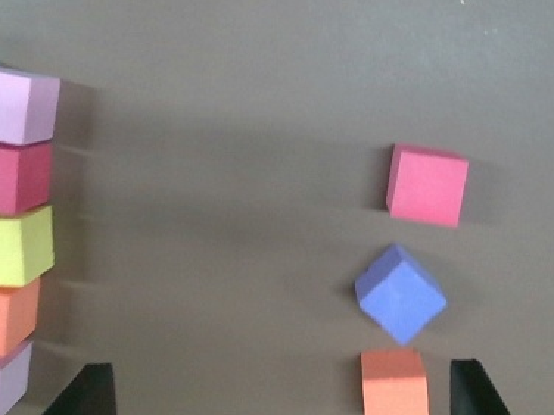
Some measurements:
Leave the rightmost of the two items and take the other. Which one gets taken, the pink cube near (2, 180) or the pink block near (428, 177)? Answer in JSON.
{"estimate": "the pink cube"}
Suppose the pink block near (428, 177) gets towed away from the pink cube near (2, 180). Which side of the pink block near (428, 177) is at the back, left or right? Answer in JSON.
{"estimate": "left"}
